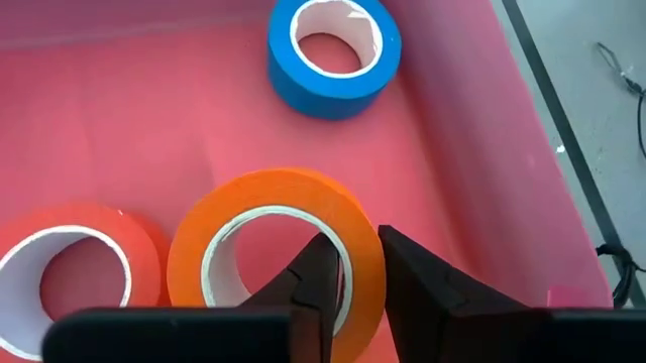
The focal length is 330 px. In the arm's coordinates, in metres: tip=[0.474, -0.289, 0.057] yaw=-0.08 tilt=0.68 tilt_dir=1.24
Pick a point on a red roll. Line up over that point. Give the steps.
Red roll: at (75, 264)
Spot straight below the gripper: (355, 238)
Error right in the image ≈ -0.106 m
Error up in the image ≈ -0.008 m
Image right, in the arm's axes = (cos(yaw), sin(yaw)) = (cos(-0.08), sin(-0.08)) = (0.997, -0.080)
Image up, in the arm's axes = (-sin(yaw), cos(yaw)) = (0.080, 0.997)
Move = error right · image right + error up · image up = -0.106 · (0.997, -0.080) + (-0.008) · (0.080, 0.997) = (-0.106, 0.001) m
New position = tip + move = (0.474, -0.289) + (-0.106, 0.001) = (0.368, -0.288) m
Length of the move = √((-0.106)² + 0.001²) = 0.106 m
Lined up to begin with (within 0.02 m)? 0.106 ≥ 0.02, so no
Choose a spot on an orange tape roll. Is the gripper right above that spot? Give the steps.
Orange tape roll: at (264, 242)
Spot straight below the gripper: (355, 238)
Error right in the image ≈ -0.028 m
Error up in the image ≈ 0.003 m
Image right, in the arm's axes = (cos(yaw), sin(yaw)) = (cos(-0.08), sin(-0.08)) = (0.997, -0.080)
Image up, in the arm's axes = (-sin(yaw), cos(yaw)) = (0.080, 0.997)
Move = error right · image right + error up · image up = -0.028 · (0.997, -0.080) + 0.003 · (0.080, 0.997) = (-0.028, 0.005) m
New position = tip + move = (0.474, -0.289) + (-0.028, 0.005) = (0.446, -0.284) m
Length of the move = √((-0.028)² + 0.005²) = 0.028 m
Lined up (within 0.02 m)? 0.028 ≥ 0.02, so no
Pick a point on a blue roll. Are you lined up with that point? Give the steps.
Blue roll: at (333, 45)
Spot straight below the gripper: (355, 238)
Error right in the image ≈ 0.002 m
Error up in the image ≈ 0.110 m
Image right, in the arm's axes = (cos(yaw), sin(yaw)) = (cos(-0.08), sin(-0.08)) = (0.997, -0.080)
Image up, in the arm's axes = (-sin(yaw), cos(yaw)) = (0.080, 0.997)
Move = error right · image right + error up · image up = 0.002 · (0.997, -0.080) + 0.110 · (0.080, 0.997) = (0.011, 0.110) m
New position = tip + move = (0.474, -0.289) + (0.011, 0.110) = (0.485, -0.179) m
Length of the move = √(0.011² + 0.110²) = 0.111 m
Lined up (within 0.02 m)? 0.111 ≥ 0.02, so no
